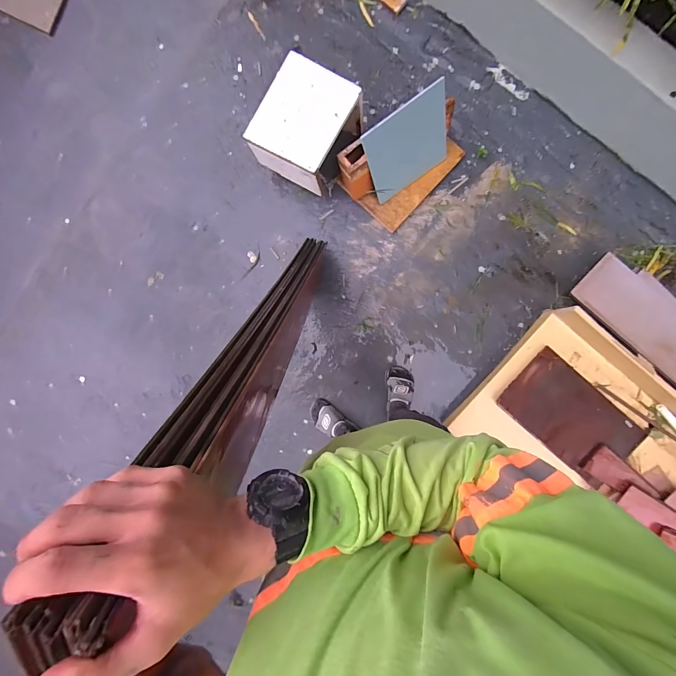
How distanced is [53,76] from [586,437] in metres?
2.450

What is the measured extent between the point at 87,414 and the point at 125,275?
0.656m

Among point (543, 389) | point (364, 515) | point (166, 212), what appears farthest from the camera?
point (166, 212)

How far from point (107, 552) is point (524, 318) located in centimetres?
138.5

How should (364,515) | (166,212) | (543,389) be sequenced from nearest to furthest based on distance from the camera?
(364,515)
(543,389)
(166,212)

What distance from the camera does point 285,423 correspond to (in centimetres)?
136.4

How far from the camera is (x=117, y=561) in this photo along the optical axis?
0.177 metres

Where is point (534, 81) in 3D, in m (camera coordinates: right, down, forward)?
(0.749, -0.978, 1.258)

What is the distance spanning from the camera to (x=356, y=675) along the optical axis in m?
0.182

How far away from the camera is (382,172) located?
3.727 feet

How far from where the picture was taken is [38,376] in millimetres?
1420

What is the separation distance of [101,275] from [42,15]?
996 millimetres

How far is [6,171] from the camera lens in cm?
134.7

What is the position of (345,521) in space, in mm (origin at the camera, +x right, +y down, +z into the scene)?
(6, 149, 267)

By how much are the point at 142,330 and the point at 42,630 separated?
4.557 feet

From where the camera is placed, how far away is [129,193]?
4.351 ft

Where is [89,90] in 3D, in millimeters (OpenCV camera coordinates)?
(-967, -965, 1286)

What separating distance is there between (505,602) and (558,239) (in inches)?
55.09

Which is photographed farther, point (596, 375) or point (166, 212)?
point (166, 212)

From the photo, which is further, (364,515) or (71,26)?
(71,26)

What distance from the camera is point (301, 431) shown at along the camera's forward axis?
1.360 m

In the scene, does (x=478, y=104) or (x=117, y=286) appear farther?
(x=117, y=286)

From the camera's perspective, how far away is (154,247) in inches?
53.57
